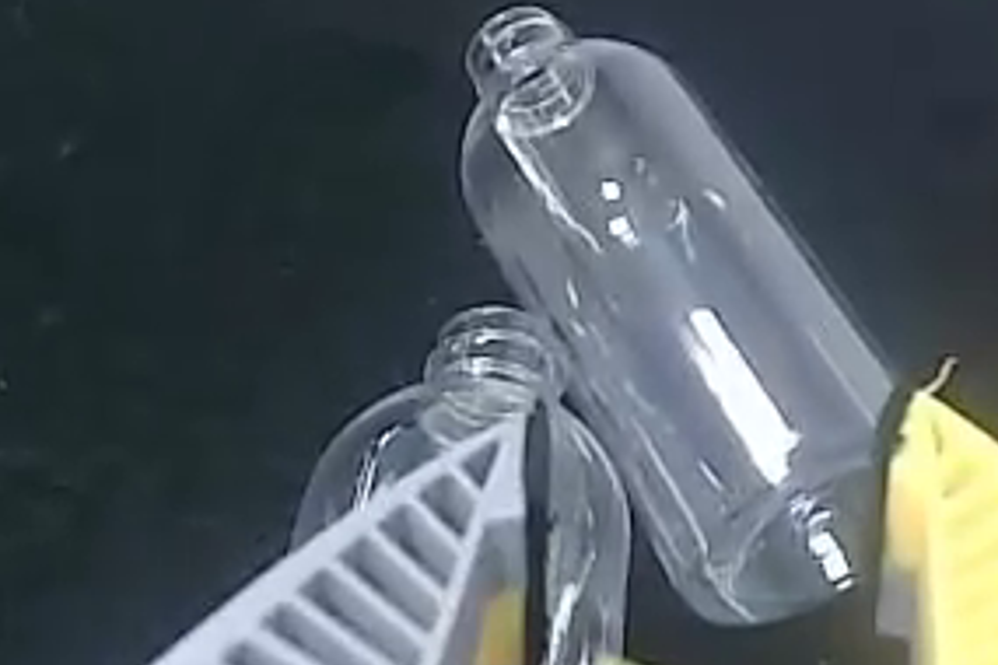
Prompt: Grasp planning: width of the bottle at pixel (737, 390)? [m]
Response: Approximately 0.035m.

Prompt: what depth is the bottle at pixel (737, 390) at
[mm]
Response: Approximately 212mm.

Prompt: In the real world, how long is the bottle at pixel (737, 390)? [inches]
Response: Approximately 4.1in.

